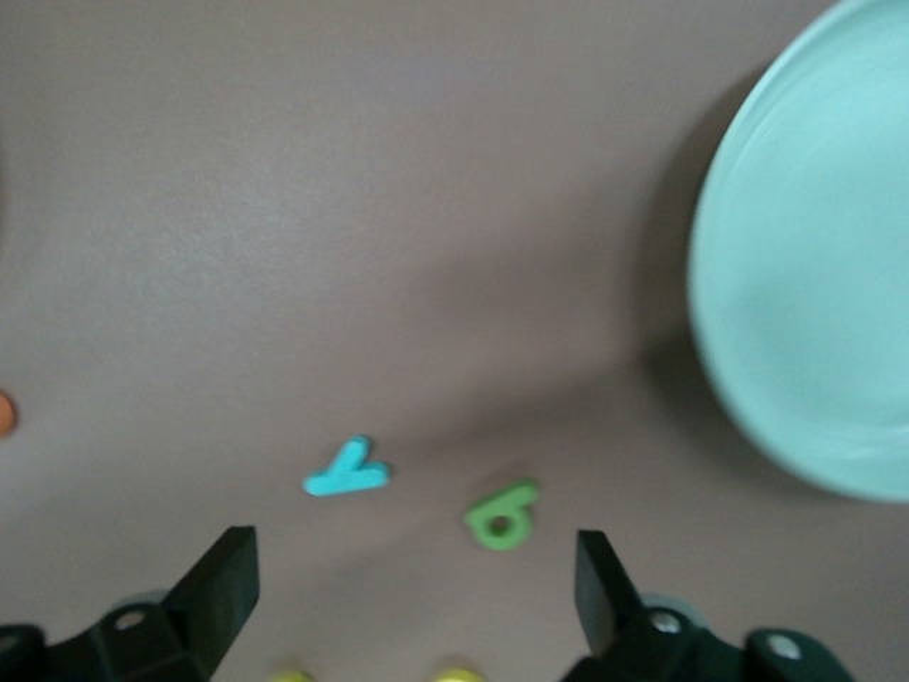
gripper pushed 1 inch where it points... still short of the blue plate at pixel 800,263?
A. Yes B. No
A

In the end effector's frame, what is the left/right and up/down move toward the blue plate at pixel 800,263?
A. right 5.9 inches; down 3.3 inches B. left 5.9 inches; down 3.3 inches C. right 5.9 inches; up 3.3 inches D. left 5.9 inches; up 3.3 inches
C

